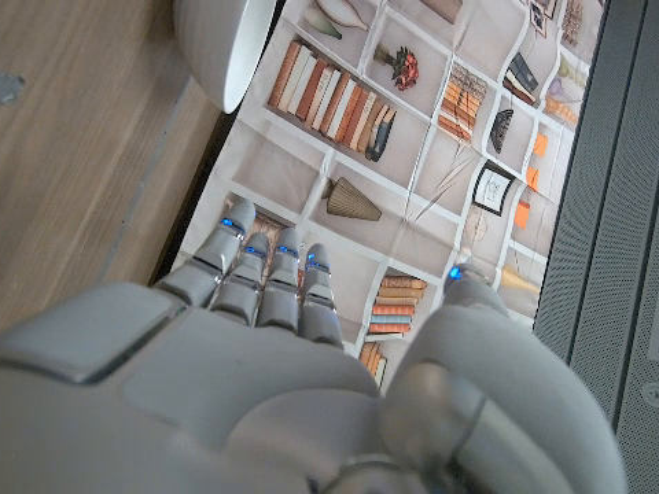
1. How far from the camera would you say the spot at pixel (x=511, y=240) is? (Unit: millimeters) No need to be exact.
774mm.
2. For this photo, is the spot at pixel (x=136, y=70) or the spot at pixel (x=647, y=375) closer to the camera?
The spot at pixel (x=136, y=70).
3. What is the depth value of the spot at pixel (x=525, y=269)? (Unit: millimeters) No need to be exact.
783mm.
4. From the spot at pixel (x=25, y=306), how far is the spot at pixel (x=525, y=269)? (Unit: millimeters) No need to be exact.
921mm.
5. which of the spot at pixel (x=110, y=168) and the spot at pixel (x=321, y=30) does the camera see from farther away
The spot at pixel (x=321, y=30).
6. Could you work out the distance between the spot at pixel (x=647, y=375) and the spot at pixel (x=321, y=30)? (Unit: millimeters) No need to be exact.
1477mm.
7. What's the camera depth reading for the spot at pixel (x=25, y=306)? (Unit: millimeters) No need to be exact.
227mm.
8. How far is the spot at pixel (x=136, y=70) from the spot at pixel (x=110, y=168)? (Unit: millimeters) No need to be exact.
78mm.
